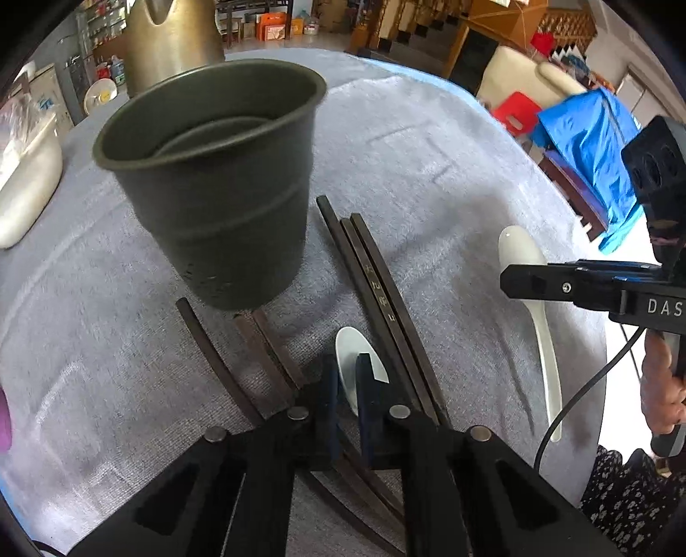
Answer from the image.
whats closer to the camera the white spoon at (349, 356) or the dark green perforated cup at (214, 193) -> the dark green perforated cup
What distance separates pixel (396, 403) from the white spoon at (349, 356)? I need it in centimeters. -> 4.1 centimeters
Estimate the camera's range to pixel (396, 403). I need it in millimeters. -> 84 millimeters
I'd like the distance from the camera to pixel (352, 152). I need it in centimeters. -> 19.6 centimeters
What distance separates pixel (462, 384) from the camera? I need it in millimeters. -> 132 millimeters
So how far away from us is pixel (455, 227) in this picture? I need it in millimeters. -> 179 millimeters
